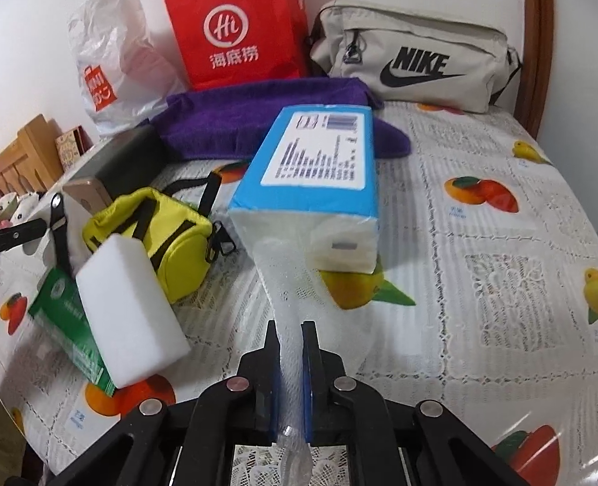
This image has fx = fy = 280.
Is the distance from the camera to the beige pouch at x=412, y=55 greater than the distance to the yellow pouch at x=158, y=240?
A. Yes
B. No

A. Yes

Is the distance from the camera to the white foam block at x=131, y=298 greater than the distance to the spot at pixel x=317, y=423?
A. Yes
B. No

A. Yes

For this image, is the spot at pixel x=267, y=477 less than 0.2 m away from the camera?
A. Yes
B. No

A. Yes

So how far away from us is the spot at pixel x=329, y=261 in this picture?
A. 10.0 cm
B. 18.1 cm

B. 18.1 cm

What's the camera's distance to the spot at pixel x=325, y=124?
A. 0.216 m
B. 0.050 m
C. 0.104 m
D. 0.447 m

A. 0.216 m

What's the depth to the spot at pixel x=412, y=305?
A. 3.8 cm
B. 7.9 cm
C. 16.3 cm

C. 16.3 cm

